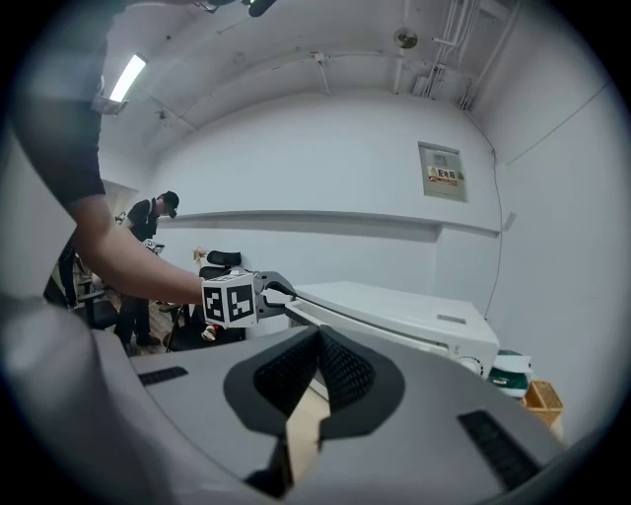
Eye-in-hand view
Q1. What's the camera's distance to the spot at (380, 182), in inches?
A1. It's 42.2 in away.

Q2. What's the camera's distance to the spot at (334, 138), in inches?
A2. It's 45.7 in away.

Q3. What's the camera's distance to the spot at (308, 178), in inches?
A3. It's 47.4 in away.

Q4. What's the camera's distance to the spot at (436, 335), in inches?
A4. It's 6.1 in away.

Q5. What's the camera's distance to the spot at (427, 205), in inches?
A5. It's 38.7 in away.

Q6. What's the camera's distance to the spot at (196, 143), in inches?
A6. It's 64.2 in away.

